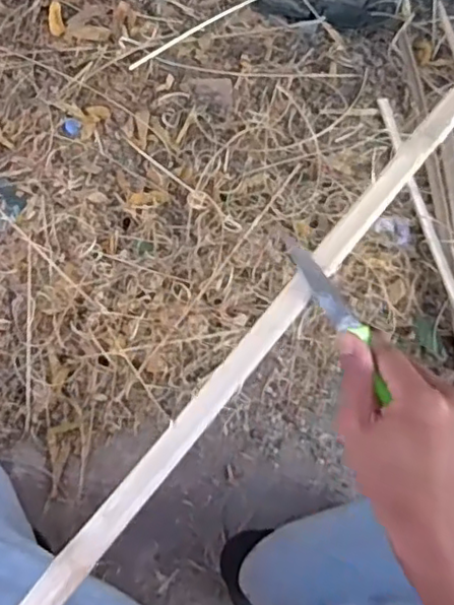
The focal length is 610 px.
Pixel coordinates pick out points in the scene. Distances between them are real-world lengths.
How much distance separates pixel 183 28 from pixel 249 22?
0.12 meters

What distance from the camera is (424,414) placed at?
0.40m

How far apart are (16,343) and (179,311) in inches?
8.52

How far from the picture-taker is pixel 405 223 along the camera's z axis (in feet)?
2.87

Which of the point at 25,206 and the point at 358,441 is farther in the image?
the point at 25,206

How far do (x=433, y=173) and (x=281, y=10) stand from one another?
16.26 inches

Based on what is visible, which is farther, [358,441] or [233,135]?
[233,135]

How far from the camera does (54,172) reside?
2.733 ft

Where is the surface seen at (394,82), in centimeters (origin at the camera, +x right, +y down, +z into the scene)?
(25.9, -34.2, 89.8)

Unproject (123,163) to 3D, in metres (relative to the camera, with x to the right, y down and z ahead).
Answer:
(-0.151, -0.205, 0.856)

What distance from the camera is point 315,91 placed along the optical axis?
2.872 feet

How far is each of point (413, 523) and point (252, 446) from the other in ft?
1.43

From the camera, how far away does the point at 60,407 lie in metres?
0.81

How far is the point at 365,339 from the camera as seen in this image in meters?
0.44

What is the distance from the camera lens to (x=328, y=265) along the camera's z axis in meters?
0.44

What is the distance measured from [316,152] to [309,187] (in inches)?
2.05

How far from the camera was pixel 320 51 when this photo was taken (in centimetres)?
88.9

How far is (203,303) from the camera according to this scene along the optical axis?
833 mm

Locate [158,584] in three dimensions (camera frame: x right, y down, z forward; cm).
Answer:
(-8.2, 31.6, 79.6)

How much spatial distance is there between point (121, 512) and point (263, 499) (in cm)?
43.5
